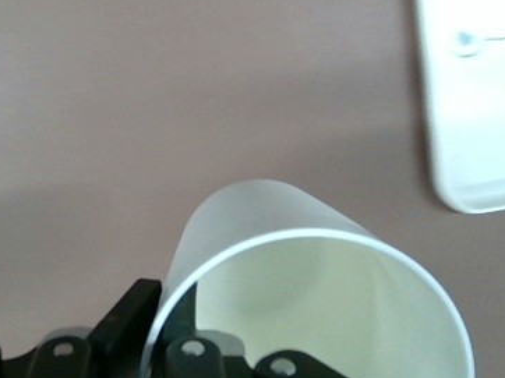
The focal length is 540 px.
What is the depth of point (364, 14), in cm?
39.7
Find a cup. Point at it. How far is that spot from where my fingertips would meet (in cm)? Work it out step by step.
Where the fingertips would meet: at (157, 327), depth ~ 16.4 cm
Cup: at (288, 276), depth ~ 21.8 cm
Ahead = object depth - fingertip depth = 21.8 - 16.4 = 5.4 cm
Right of the fingertips ~ 4.9 cm
Down from the fingertips ~ 0.0 cm
Total distance = sqrt(ahead**2 + right**2 + down**2) = sqrt(5.4**2 + 4.9**2 + 0.0**2) = 7.3 cm
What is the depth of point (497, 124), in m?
0.410
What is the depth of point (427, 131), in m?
0.407
